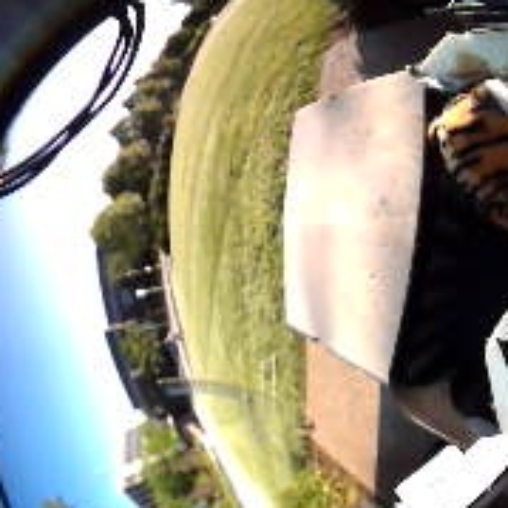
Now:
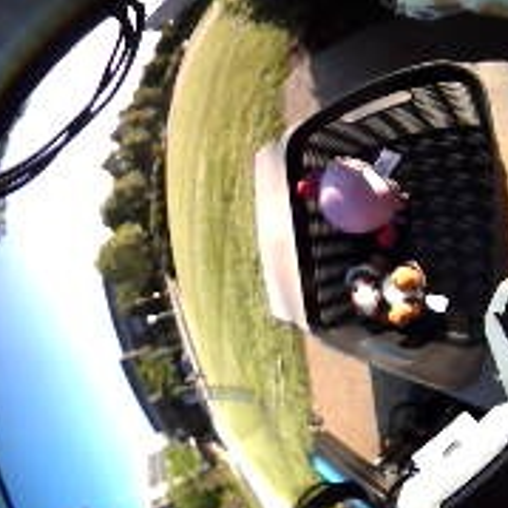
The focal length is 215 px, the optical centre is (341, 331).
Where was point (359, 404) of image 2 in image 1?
[359, 418]
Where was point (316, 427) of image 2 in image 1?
[305, 430]
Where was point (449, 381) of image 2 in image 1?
moved
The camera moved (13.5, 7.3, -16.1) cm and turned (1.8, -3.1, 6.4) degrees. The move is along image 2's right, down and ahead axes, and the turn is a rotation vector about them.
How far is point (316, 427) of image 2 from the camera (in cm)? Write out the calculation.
In image 1: (305, 430)
Lens distortion: too large to triangulate
Depth ~ 215.5 cm
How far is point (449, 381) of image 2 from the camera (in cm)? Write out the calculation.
In image 1: it moved, so can't triangulate
Depth ~ 22.9 cm
